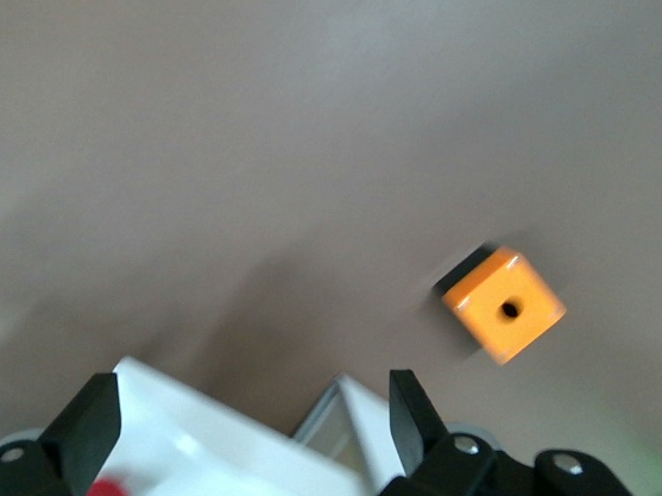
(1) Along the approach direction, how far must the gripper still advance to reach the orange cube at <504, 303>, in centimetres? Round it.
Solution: 26 centimetres
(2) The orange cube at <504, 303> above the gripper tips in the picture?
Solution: yes
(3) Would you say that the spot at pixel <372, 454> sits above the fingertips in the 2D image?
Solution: no
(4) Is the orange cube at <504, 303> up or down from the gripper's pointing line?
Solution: down
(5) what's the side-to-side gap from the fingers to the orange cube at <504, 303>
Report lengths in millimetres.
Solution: right 222 millimetres
